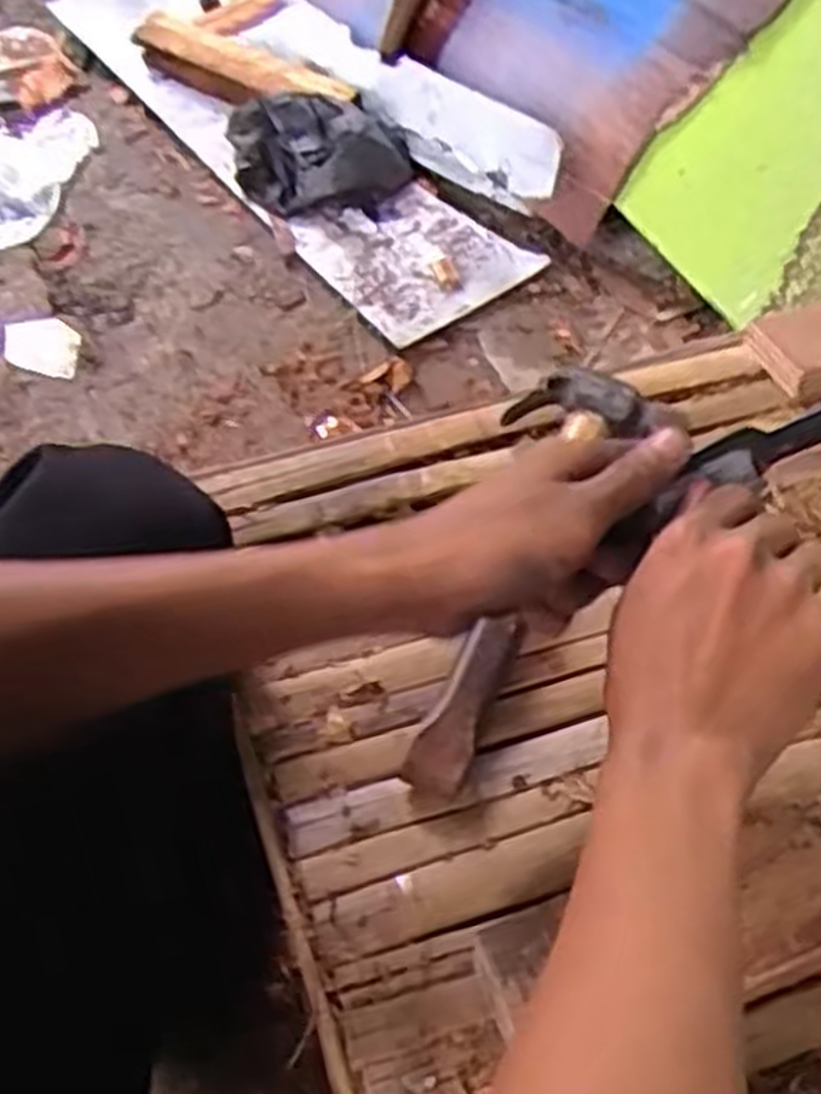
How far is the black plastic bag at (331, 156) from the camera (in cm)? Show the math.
Endpoints: (233, 161), (413, 161)
Real size ~ 22.5 cm
Size in pixels = 413 - 233 = 180 px
Focal length ~ 1060 px
Depth = focal length * real size / size in pixels = 1060 * 22.5 / 180 = 132.5 cm
